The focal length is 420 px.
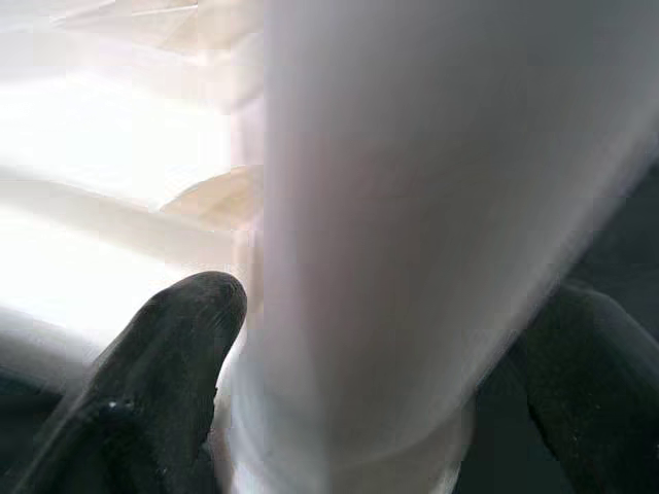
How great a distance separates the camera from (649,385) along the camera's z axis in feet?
0.182

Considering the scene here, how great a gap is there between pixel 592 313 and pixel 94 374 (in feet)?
0.268

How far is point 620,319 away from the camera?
7.4 centimetres

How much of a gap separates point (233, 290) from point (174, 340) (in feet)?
0.087

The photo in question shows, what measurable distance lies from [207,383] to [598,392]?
0.217 feet

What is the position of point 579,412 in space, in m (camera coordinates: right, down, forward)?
(0.042, 0.029, 0.069)

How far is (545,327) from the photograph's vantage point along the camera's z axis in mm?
75

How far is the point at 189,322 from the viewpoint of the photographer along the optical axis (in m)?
0.074

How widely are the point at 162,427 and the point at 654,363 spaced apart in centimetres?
6.8

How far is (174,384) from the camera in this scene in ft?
0.207

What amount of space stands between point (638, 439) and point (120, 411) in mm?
71

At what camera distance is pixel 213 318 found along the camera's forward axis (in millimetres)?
82

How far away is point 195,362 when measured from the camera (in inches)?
2.79

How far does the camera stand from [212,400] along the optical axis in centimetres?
8.0

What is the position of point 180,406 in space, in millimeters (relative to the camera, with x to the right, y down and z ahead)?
(-23, 26, 64)

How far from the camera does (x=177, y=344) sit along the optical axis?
6.8 cm

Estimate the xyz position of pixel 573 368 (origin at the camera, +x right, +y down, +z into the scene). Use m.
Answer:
(0.042, 0.022, 0.071)
